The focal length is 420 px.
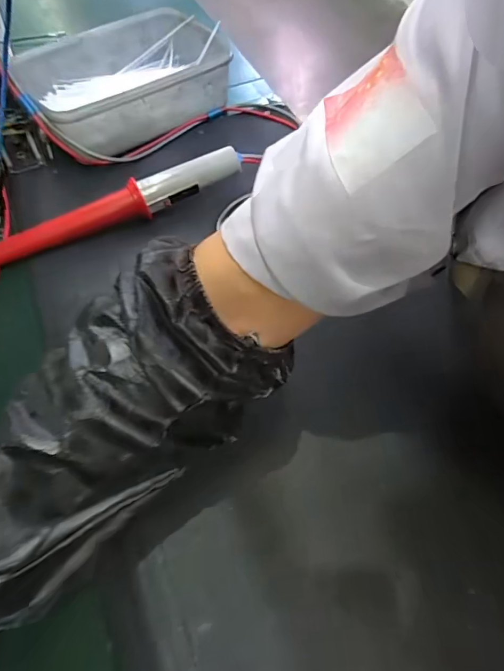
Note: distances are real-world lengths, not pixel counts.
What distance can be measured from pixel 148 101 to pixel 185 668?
1.602ft

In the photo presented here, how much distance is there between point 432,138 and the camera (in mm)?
144

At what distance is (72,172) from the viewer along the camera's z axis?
47.0 cm

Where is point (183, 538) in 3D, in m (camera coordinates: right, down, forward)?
(-0.044, 0.133, 0.290)

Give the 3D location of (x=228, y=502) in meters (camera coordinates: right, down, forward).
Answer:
(-0.016, 0.115, 0.300)

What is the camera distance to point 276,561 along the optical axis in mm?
283

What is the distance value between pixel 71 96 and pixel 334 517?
1.814 feet

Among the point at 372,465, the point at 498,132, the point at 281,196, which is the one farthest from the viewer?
the point at 372,465

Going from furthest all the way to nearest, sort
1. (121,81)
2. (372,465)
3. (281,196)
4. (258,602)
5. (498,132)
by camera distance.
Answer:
(121,81) > (372,465) > (258,602) > (281,196) > (498,132)

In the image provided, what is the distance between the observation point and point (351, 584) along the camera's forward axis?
10.92 inches

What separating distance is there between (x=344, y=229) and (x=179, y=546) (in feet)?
0.76

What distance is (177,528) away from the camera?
0.959ft

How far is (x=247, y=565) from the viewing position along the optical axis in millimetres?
283

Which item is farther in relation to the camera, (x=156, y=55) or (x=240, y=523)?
(x=156, y=55)

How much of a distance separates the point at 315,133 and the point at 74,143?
34.9 centimetres

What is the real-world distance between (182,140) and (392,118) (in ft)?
1.31

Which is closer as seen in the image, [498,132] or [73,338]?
[498,132]

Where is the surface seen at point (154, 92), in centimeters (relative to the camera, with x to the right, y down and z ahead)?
(-10.4, -26.2, 43.8)

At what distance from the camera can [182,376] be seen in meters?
0.21

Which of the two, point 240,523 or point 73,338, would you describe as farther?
point 240,523

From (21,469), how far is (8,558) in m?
0.04

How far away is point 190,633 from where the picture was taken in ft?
0.87

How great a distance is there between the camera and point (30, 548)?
220 millimetres
